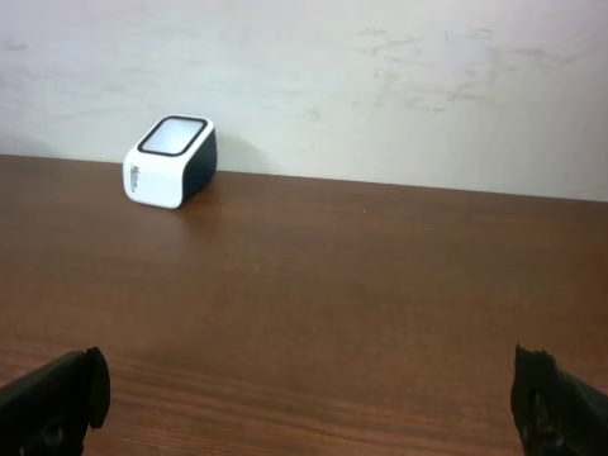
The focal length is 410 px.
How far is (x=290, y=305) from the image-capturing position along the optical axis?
0.38 m

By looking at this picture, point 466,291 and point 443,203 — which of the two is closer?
point 466,291

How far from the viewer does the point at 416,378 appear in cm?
30.6

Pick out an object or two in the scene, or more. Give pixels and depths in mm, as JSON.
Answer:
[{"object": "white wall", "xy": [405, 76], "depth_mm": 551}]

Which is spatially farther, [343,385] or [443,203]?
[443,203]

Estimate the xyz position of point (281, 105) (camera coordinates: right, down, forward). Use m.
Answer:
(-0.032, -0.177, 0.593)

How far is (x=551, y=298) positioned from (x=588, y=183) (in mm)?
286

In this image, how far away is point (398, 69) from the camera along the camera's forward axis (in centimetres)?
54.8

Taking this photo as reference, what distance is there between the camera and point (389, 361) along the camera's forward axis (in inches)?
12.56

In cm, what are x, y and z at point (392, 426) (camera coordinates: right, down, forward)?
(5.8, 13.1, 27.1)

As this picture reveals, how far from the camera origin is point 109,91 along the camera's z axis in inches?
24.35

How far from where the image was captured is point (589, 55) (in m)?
0.51

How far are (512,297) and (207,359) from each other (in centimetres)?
28.7

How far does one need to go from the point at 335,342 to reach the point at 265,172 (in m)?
0.37

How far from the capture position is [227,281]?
0.40 metres

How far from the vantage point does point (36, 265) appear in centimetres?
41.9

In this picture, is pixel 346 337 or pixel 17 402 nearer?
pixel 17 402

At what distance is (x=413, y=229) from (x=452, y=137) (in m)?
0.17
